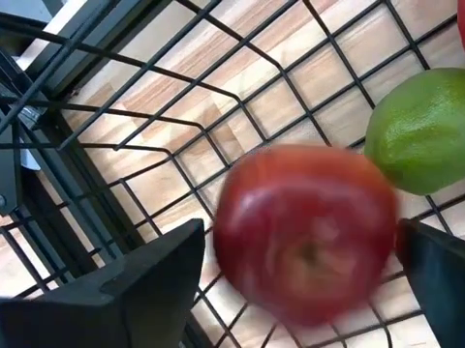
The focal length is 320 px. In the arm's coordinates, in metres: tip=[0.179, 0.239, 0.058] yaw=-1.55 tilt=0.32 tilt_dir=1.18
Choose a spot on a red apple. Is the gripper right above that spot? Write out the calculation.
Red apple: pixel (306, 232)
Spot straight below the gripper: (303, 231)
Error right in the image ~ 0.004 m
Error up in the image ~ 0.007 m
Image right, in the arm's axes = (cos(yaw), sin(yaw)) = (cos(-1.55), sin(-1.55)) = (0.021, -1.000)
Image up, in the arm's axes = (-sin(yaw), cos(yaw)) = (1.000, 0.021)
Move = error right * image right + error up * image up = 0.004 * (0.021, -1.000) + 0.007 * (1.000, 0.021) = (0.007, -0.004) m
Target = tip + move = (0.179, 0.239) + (0.007, -0.004) = (0.186, 0.235) m
Length of the move = sqrt(0.007**2 + (-0.004)**2) = 0.008 m
Lined up (within 0.02 m)? 0.008 < 0.02, so yes
